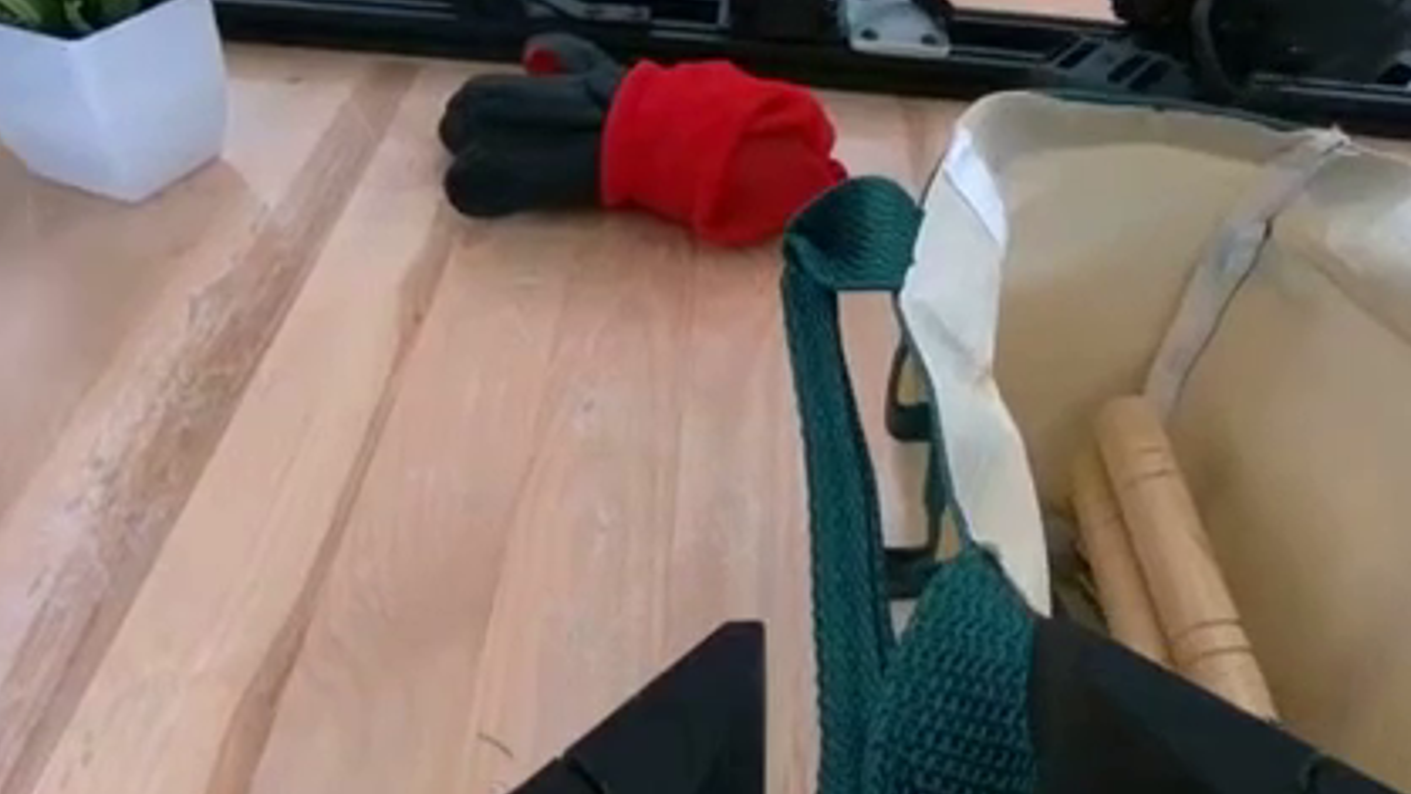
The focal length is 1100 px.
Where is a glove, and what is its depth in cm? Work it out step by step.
Position in the image: (697, 143)
Edges: (444, 116), (836, 162)
Size in the image = √((836 - 444)² + (162 - 116)²) = 395 px
True size ≈ 15.3 cm
Depth = focal length × true size / size in the image = 1100 × 15.3 / 395 = 42.6 cm
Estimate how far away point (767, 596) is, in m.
0.307
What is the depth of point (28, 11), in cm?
35.4
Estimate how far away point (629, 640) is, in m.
0.292
